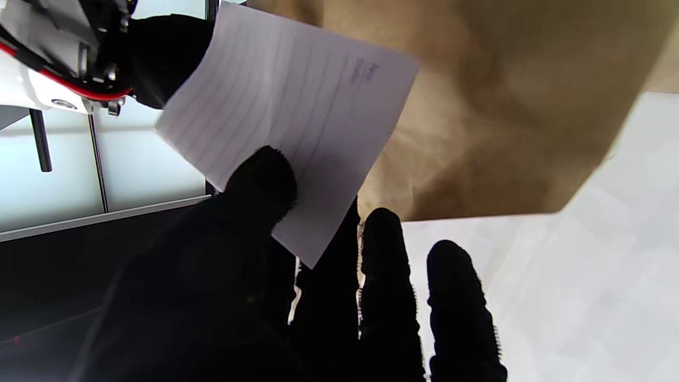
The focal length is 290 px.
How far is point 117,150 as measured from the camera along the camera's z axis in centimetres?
284.5

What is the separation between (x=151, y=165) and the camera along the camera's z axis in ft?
10.124

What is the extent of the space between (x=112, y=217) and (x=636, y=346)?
3805 mm

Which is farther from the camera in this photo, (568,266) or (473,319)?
(568,266)

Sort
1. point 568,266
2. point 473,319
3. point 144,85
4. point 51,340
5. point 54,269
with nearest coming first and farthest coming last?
point 473,319
point 144,85
point 568,266
point 51,340
point 54,269

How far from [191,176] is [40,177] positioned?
4.203 feet

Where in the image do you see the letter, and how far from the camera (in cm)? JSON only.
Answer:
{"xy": [287, 116], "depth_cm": 12.1}

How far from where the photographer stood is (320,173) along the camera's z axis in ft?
0.382

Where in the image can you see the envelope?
(504, 106)

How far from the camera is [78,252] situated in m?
2.677

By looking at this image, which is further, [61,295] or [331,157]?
[61,295]

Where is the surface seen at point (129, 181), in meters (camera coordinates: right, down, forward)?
(-2.094, -0.160, 3.037)

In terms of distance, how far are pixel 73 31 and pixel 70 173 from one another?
11.284 ft

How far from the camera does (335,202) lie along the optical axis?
0.117 m

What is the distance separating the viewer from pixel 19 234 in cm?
251.9

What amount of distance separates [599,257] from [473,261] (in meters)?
0.164

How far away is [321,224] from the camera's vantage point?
0.119m

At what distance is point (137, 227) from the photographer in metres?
3.119

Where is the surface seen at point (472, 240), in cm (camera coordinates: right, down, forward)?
(24.4, 7.4, 48.8)
